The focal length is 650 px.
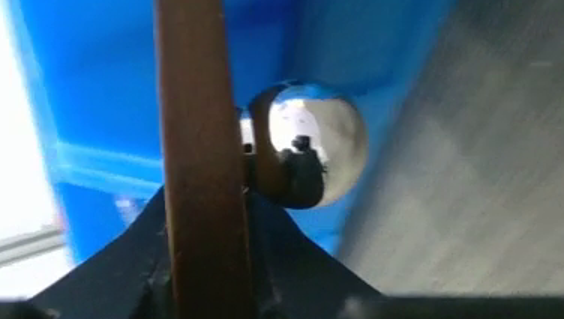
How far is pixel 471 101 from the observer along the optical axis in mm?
193

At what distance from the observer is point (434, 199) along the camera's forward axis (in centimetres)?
22.5

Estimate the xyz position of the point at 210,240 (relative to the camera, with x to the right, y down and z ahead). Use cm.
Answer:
(-1.1, 1.2, 9.6)

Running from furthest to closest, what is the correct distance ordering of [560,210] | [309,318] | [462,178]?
[462,178] > [560,210] > [309,318]

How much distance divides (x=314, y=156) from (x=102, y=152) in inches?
2.74

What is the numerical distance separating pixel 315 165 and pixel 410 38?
0.069 meters

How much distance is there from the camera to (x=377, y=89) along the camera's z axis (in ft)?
0.629

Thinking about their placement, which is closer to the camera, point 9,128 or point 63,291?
point 63,291

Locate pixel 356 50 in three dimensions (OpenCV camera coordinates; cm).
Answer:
(2.0, -3.0, 17.5)

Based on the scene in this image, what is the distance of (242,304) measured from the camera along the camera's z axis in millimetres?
94

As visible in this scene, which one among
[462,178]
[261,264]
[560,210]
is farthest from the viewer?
[462,178]

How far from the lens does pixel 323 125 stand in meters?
0.131

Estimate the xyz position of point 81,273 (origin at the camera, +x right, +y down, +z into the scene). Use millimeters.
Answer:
(-29, 16, 91)

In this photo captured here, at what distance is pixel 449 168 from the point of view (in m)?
0.212

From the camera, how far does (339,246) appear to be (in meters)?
0.311

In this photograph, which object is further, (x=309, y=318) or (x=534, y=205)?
(x=534, y=205)

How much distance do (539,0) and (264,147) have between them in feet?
0.262

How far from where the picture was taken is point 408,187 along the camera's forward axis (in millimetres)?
238

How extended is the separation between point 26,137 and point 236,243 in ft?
2.398

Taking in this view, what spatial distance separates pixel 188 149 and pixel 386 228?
175 millimetres

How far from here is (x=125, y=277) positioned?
0.293 feet

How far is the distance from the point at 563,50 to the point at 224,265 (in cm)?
10.5

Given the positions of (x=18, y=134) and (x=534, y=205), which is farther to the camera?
(x=18, y=134)
